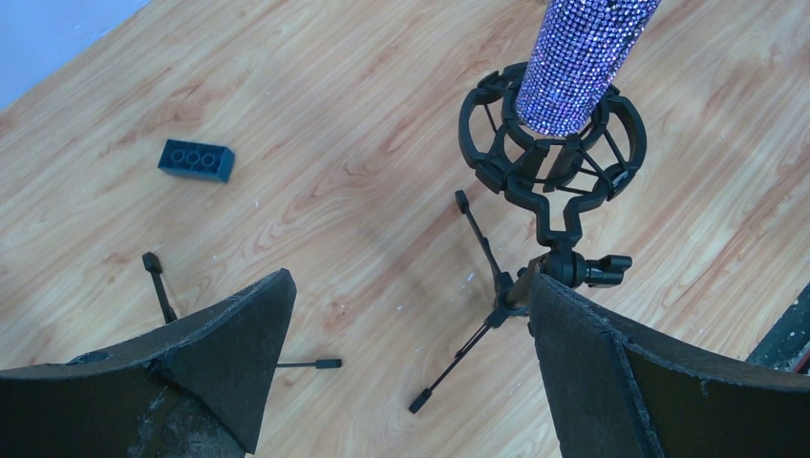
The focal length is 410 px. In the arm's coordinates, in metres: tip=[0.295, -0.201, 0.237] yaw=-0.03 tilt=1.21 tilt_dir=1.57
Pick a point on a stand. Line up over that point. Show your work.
Stand: at (507, 176)
Going straight down, the gripper lands at: (432, 333)
Error right in the picture ≈ 0.047 m
Error up in the picture ≈ 0.066 m
Picture right, in the arm's axes = (cos(yaw), sin(yaw)) = (cos(-0.03), sin(-0.03)) = (1.000, -0.030)
Picture up, in the arm's axes = (-sin(yaw), cos(yaw)) = (0.030, 1.000)
Move = error right · picture right + error up · picture up = 0.047 · (1.000, -0.030) + 0.066 · (0.030, 1.000) = (0.049, 0.065) m
Goal = tip + move = (0.295, -0.201) + (0.049, 0.065) = (0.344, -0.136) m
Distance to move = √(0.049² + 0.065²) = 0.081 m
Lined up already (within 0.02 m)? 0.081 ≥ 0.02, so no
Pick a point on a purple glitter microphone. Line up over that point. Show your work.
Purple glitter microphone: at (591, 29)
Going straight down, the gripper lands at: (432, 333)
Error right in the picture ≈ 0.067 m
Error up in the picture ≈ 0.086 m
Picture right, in the arm's axes = (cos(yaw), sin(yaw)) = (cos(-0.03), sin(-0.03)) = (1.000, -0.030)
Picture up, in the arm's axes = (-sin(yaw), cos(yaw)) = (0.030, 1.000)
Move = error right · picture right + error up · picture up = 0.067 · (1.000, -0.030) + 0.086 · (0.030, 1.000) = (0.070, 0.084) m
Goal = tip + move = (0.295, -0.201) + (0.070, 0.084) = (0.365, -0.117) m
Distance to move = √(0.070² + 0.084²) = 0.109 m
Lined up already (within 0.02 m)? 0.109 ≥ 0.02, so no
